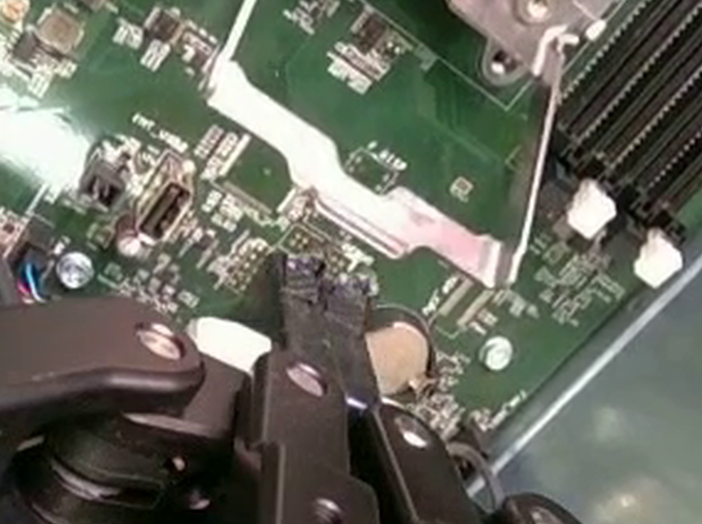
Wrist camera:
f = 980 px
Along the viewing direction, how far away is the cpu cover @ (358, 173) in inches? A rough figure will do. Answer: 8
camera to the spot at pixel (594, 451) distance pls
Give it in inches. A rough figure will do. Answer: 9
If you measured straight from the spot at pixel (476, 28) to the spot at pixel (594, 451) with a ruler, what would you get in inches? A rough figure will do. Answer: 4
